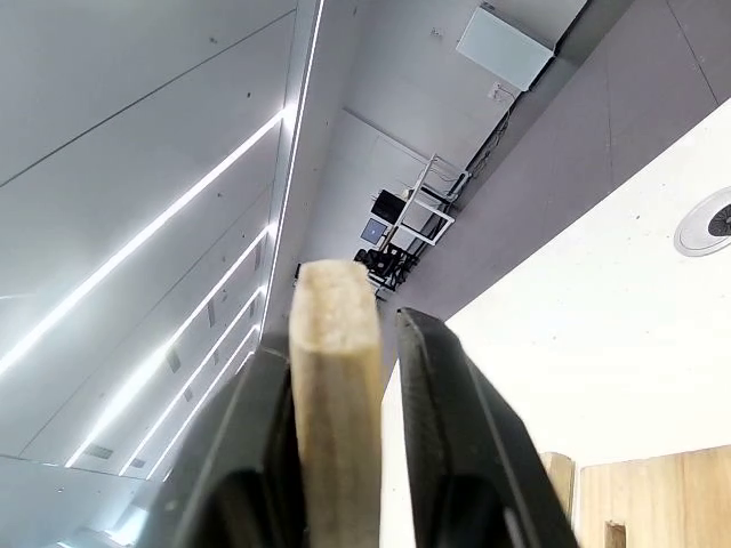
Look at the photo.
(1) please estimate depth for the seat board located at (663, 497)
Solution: 16.3 cm
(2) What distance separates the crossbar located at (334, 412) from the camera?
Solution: 6.2 cm
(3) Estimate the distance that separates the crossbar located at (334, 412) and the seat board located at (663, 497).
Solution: 19.4 cm
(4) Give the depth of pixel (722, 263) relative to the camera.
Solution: 22.4 cm
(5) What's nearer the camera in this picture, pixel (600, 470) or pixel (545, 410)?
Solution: pixel (600, 470)
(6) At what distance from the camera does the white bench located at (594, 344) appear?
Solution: 29.3 cm
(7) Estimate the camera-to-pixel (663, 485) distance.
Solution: 16.6 cm
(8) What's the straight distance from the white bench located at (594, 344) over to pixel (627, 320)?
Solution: 3.2 cm
